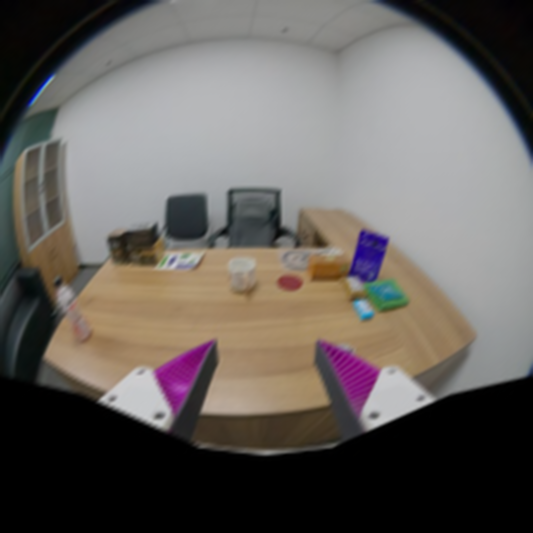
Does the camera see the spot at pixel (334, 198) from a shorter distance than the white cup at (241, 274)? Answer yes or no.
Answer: No
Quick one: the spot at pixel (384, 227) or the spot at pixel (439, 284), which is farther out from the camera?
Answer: spot at pixel (384, 227)
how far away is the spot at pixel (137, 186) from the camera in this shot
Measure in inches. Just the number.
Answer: 65.4
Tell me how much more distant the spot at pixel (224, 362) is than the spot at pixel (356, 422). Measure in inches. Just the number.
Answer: 15.1
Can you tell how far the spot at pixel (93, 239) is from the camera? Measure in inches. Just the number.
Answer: 71.6
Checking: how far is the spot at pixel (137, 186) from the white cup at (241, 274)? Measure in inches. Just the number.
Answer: 70.4
